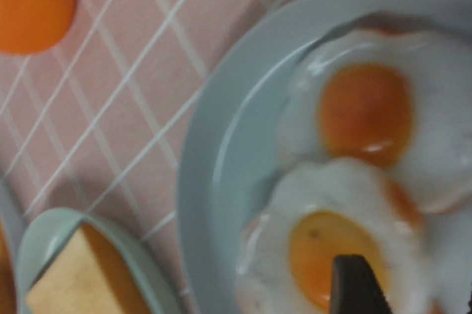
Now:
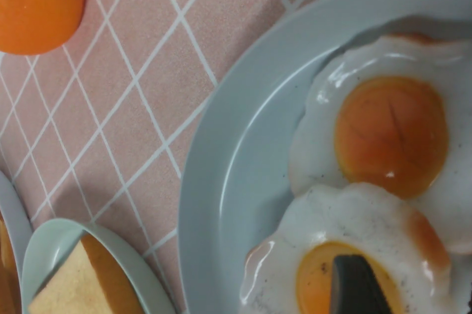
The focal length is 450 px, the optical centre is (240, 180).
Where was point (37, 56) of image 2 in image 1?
[27, 58]
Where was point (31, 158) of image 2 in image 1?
[23, 155]
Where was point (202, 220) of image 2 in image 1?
[197, 202]
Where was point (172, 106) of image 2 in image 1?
[164, 99]
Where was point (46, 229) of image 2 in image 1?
[44, 219]
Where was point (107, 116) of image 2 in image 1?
[99, 112]
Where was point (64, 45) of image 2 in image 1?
[55, 47]
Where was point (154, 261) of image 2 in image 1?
[151, 245]
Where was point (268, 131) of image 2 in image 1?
[256, 117]
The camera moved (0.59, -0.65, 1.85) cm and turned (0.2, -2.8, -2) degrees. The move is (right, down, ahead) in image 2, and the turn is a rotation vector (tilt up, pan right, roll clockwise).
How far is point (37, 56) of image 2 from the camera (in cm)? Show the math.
Same point in image 1: (27, 58)
Lens distortion: small
Without the rotation = (27, 58) rotated by (-0.2, 2.8, 2) degrees = (58, 55)
Shift in x = 58 - 37 = 21 px
Pixels from centre = 58 - 240 = -182 px
Depth = (focal length · move right - pixels from centre · move ahead) / shift = (450 · 0.59 - (-182) · 1.85) / 21 = (265.5 - (-336.7)) / 21 = 602.2 / 21 = 28.7 cm
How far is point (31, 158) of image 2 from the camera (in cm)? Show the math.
Same point in image 1: (23, 155)
Lens distortion: small
Without the rotation = (23, 155) rotated by (-0.2, 2.8, 2) degrees = (50, 150)
Shift in x = 50 - 31 = 19 px
Pixels from centre = 50 - 240 = -190 px
Depth = (focal length · move right - pixels from centre · move ahead) / shift = (450 · 0.59 - (-190) · 1.85) / 19 = (265.5 - (-351.5)) / 19 = 617 / 19 = 32.5 cm
